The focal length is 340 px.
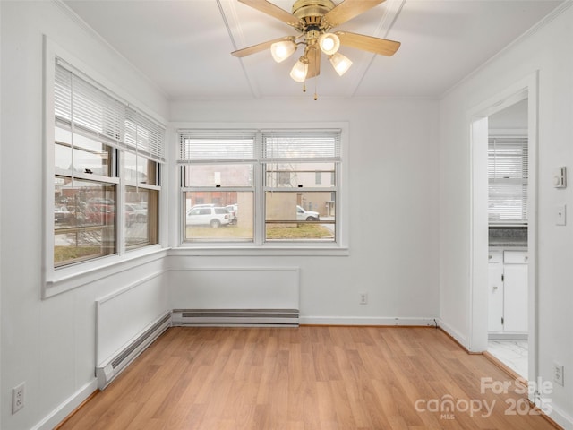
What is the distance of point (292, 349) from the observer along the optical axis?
320cm

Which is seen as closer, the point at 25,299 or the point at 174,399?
the point at 25,299

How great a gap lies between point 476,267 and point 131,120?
3397mm

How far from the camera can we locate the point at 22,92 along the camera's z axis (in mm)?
1793

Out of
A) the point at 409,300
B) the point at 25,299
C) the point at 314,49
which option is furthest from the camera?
the point at 409,300

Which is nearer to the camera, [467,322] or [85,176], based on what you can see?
[85,176]

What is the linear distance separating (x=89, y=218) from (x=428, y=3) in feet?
8.75

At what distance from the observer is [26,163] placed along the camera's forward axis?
1822 mm

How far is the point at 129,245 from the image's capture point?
317 cm

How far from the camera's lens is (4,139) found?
5.52ft

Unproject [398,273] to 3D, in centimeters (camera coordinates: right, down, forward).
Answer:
(126, 66, 384)

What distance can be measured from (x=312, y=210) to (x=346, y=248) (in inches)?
23.3

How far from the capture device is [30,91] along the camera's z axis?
72.8 inches

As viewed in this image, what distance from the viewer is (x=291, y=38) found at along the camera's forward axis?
2.06 meters

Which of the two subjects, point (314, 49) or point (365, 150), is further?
point (365, 150)

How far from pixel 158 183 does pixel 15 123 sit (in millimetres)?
2010

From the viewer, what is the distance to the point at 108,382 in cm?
255

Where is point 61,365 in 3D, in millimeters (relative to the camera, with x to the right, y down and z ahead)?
(-1385, 923, 2104)

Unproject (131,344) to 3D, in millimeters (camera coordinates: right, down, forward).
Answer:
(-1325, 1103, 2916)

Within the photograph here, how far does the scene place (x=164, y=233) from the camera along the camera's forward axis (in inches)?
150

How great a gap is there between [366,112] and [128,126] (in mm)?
2464

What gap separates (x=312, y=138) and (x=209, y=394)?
2.78 metres

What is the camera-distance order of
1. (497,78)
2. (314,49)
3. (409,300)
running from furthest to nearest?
(409,300) → (497,78) → (314,49)
